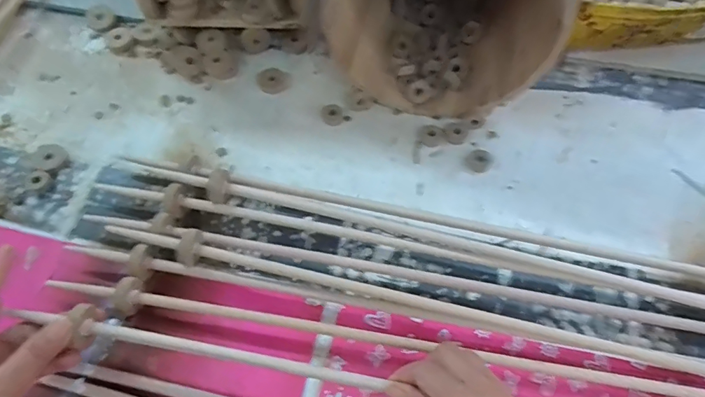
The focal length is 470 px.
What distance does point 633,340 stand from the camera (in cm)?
42.6

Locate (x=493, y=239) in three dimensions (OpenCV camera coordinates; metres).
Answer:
(0.143, 0.043, 0.477)

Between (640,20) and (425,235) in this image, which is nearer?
(425,235)

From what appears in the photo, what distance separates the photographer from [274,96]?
56.4cm

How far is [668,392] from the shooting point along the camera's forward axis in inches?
15.45

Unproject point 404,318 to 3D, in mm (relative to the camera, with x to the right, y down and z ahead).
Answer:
(48, 114, 432)

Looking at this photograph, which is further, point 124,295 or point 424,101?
point 424,101

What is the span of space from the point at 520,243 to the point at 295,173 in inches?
9.79

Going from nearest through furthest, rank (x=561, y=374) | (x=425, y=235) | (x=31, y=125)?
(x=561, y=374) → (x=425, y=235) → (x=31, y=125)

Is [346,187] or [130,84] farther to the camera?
[130,84]

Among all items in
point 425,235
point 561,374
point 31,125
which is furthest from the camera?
point 31,125

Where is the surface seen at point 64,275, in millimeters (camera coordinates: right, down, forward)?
(-287, 77, 448)

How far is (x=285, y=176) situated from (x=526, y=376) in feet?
1.028

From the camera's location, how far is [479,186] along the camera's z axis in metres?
0.512

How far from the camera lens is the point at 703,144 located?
1.757ft

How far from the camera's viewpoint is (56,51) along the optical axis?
591 mm

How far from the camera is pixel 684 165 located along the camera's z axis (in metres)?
0.524

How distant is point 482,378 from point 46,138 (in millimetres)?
518

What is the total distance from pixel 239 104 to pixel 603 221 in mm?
421

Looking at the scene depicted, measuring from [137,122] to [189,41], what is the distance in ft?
0.400

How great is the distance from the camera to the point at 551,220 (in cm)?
49.0

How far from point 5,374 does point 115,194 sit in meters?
0.217

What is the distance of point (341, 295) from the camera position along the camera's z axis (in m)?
0.445
